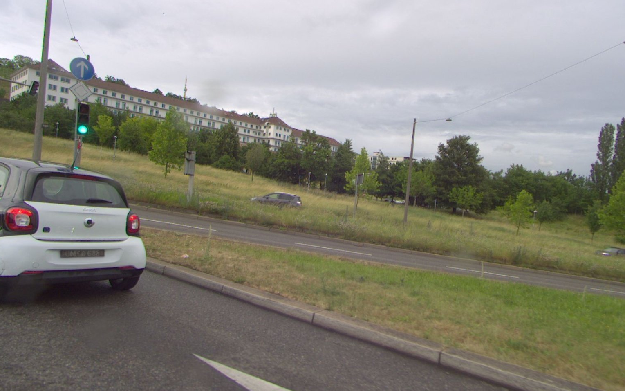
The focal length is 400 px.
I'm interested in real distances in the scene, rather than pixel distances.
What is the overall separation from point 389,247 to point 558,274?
8496 mm

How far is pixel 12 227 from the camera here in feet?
14.1

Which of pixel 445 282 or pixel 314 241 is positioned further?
pixel 314 241

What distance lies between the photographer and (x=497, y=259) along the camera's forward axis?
19.6m

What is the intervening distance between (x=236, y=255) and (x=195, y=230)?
6146 mm

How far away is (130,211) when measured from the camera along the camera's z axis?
205 inches

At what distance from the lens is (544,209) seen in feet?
221

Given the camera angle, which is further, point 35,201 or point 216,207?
point 216,207

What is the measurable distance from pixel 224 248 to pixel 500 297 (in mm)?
6481

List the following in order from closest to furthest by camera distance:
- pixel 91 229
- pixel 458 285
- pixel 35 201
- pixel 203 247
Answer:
pixel 35 201 → pixel 91 229 → pixel 458 285 → pixel 203 247

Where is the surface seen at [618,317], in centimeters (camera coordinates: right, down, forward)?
(616, 236, 781)

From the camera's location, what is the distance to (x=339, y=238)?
19208 millimetres

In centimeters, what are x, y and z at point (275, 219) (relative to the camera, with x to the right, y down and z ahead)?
(-184, 112, 2023)

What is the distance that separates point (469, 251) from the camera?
19533 millimetres

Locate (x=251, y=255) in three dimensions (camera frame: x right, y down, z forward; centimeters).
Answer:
(-142, 137, 959)

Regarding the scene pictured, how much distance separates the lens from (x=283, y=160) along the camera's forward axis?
8033cm

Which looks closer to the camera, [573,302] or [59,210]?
[59,210]

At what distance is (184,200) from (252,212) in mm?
3369

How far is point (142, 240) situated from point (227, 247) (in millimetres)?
5172

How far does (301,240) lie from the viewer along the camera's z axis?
1706cm

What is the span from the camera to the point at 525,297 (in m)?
8.70

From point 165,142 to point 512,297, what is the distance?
128 feet

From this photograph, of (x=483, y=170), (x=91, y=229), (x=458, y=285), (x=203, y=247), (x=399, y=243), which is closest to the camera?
(x=91, y=229)
